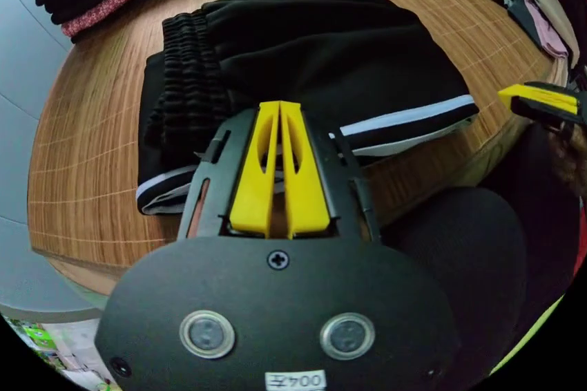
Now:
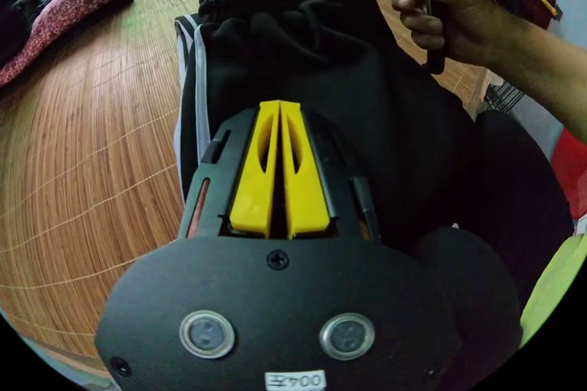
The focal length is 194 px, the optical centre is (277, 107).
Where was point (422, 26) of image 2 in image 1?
moved
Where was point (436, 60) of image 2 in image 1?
moved
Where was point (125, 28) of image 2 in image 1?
out of view
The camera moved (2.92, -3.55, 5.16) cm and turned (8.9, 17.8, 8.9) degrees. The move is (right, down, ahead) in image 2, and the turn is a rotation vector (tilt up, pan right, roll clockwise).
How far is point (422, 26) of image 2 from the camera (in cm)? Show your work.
Same point in image 1: it moved, so can't triangulate
Estimated depth: about 15.8 cm
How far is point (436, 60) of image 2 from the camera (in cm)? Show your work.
Same point in image 1: it moved, so can't triangulate
Estimated depth: about 17.6 cm
